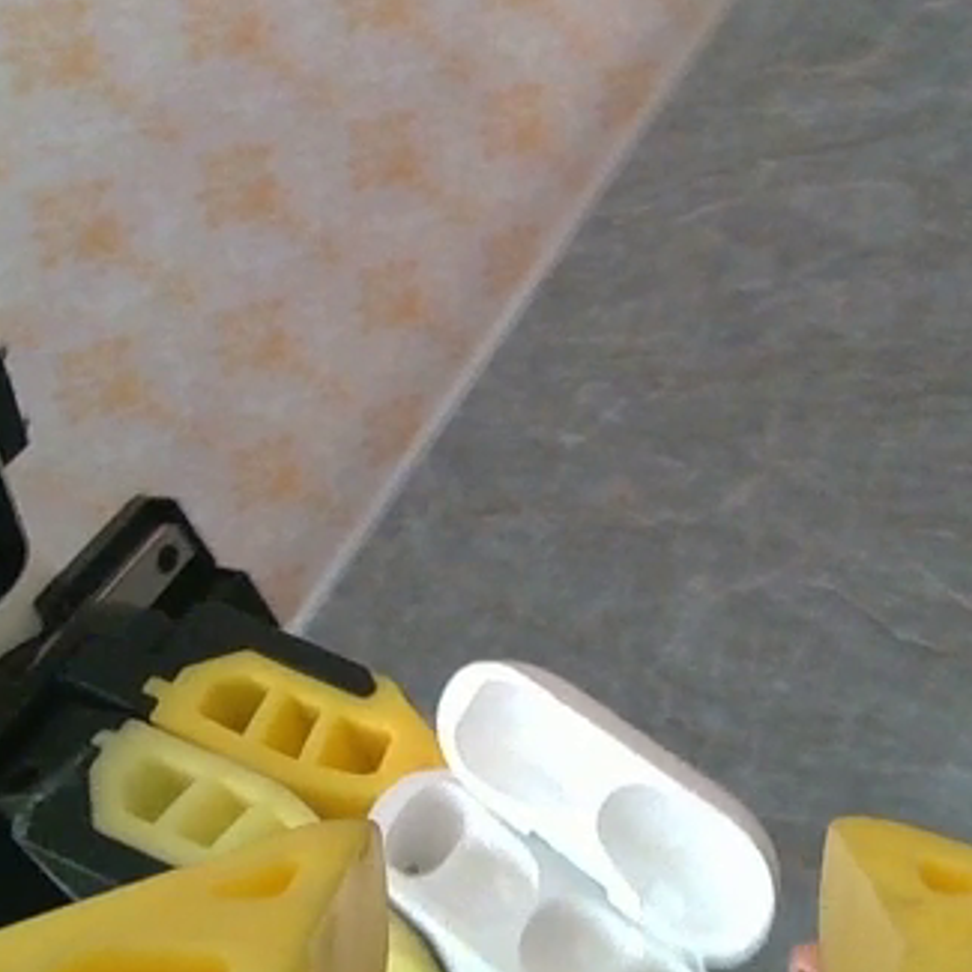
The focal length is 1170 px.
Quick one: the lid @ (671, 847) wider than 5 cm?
No.

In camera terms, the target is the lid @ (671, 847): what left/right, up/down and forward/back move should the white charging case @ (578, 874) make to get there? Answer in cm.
Right by 1.3 cm / up by 0.6 cm / back by 0.5 cm.

